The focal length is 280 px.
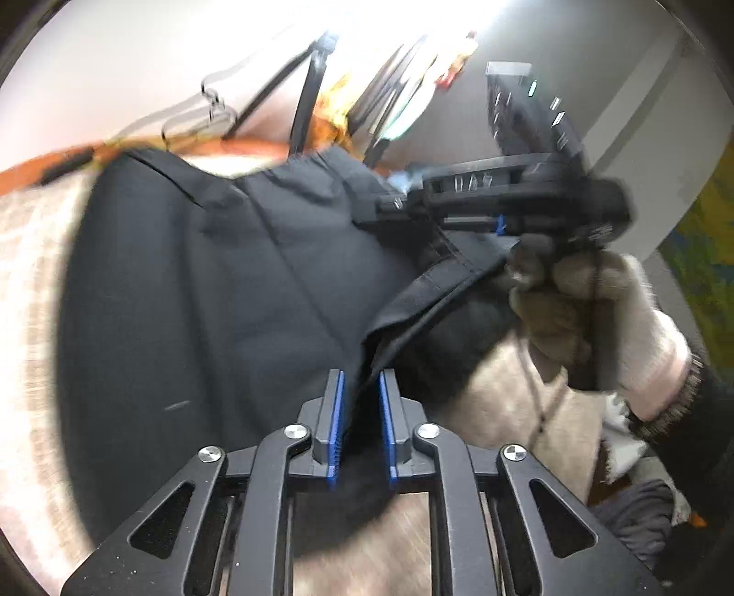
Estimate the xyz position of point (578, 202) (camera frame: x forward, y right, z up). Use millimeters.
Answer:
(79, 83, 40)

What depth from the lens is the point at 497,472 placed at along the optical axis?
2.40 inches

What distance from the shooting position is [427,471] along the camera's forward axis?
6.4 cm

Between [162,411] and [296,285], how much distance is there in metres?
0.099

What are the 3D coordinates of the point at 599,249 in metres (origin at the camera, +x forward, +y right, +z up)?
(0.075, 0.088, 0.022)

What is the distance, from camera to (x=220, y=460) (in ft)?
0.201

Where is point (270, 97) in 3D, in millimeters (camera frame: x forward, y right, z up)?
(244, -105, 241)

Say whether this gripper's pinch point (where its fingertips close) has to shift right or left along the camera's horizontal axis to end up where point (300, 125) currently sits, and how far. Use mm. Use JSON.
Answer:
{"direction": "left", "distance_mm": 66}

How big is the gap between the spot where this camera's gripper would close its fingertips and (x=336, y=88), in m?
0.341

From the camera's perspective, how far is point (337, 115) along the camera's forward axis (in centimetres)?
29.7

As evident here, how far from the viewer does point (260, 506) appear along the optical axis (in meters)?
0.047

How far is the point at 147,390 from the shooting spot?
3.82 inches

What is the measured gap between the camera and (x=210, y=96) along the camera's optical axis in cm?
21.2

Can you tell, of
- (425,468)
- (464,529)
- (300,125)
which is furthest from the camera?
(300,125)

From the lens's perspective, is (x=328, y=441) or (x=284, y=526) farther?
(x=328, y=441)

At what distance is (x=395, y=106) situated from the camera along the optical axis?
287 millimetres

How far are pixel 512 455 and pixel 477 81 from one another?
574mm

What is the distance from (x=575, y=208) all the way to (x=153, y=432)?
0.653 feet

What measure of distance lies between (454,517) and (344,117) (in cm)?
39.4

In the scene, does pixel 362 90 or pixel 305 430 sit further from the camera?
pixel 362 90

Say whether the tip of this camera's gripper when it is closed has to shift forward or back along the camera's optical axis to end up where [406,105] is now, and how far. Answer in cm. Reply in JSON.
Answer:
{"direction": "forward", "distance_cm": 14.9}

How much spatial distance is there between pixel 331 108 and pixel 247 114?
10.5 cm

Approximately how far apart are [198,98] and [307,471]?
0.351m

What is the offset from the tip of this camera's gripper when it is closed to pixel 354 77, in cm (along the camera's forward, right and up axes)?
(13.8, -1.0, 32.7)

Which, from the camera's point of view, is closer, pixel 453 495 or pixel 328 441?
pixel 453 495

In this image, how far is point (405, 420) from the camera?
0.271ft

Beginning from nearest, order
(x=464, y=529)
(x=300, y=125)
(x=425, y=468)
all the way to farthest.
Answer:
(x=464, y=529) → (x=425, y=468) → (x=300, y=125)
